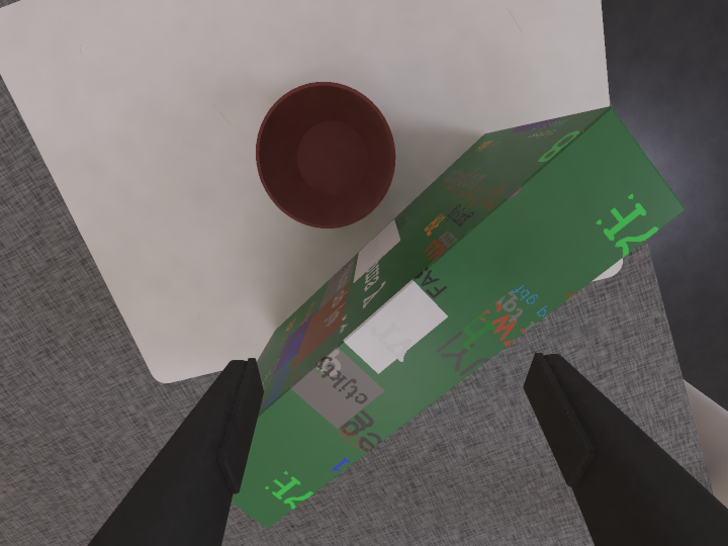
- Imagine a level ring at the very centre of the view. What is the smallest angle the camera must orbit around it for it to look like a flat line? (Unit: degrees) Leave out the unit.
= 73
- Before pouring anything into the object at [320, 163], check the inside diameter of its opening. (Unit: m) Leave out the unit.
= 0.090
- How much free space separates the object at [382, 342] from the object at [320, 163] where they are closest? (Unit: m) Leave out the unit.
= 0.021
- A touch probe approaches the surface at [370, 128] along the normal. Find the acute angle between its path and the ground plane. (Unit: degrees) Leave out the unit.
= 27
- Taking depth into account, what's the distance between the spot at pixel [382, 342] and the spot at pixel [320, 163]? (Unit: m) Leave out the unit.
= 0.182
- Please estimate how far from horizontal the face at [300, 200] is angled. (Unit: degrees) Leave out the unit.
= 65
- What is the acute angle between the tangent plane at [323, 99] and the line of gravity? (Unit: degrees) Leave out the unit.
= 22
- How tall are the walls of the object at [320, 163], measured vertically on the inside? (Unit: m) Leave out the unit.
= 0.044
